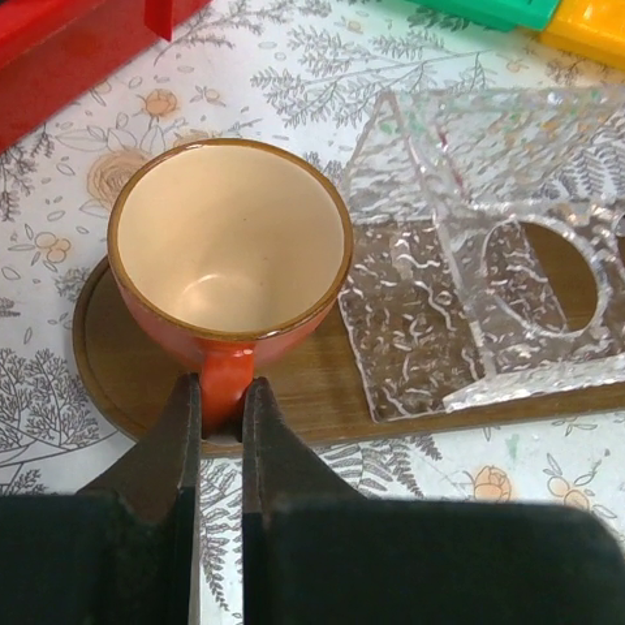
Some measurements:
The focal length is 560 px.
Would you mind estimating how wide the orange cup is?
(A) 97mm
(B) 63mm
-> (B)
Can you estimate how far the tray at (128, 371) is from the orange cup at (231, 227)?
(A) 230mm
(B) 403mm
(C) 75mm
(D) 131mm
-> (C)
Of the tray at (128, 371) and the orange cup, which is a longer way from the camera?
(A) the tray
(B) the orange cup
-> (A)
